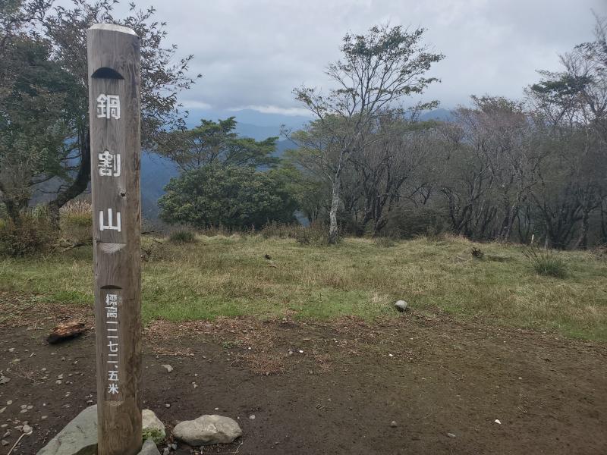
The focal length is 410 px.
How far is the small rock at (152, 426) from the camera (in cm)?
267.9
